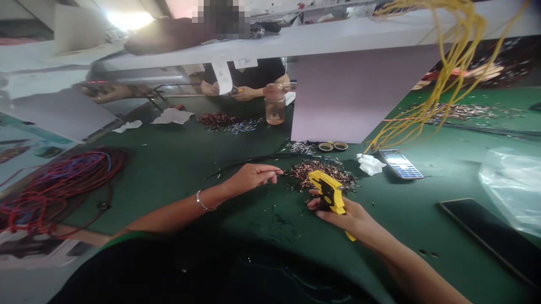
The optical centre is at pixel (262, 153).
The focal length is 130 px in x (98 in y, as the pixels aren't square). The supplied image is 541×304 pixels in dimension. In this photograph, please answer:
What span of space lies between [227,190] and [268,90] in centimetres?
43.0

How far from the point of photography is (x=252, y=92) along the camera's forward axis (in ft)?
2.269

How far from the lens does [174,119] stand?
2.238 ft

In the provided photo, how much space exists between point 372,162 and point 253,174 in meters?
0.357

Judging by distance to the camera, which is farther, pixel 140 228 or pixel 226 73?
pixel 140 228

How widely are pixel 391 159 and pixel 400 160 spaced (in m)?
0.020

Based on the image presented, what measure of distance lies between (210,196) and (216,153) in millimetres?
272

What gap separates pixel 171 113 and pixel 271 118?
56.0 cm

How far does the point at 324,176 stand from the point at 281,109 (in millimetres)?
414

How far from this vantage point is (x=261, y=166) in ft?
0.965

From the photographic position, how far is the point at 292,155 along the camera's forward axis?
1.488 ft

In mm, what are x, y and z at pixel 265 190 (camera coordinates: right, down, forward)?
(9, 137, 377)

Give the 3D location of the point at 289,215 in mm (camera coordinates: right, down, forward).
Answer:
(67, 202, 331)

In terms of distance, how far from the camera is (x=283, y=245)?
0.948ft

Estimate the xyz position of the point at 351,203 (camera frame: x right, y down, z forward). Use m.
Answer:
(0.165, 0.122, 0.249)

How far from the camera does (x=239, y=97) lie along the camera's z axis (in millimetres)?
709

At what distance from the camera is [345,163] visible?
41.1 cm

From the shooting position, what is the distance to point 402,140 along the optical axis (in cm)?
38.8

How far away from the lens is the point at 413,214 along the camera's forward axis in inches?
11.81
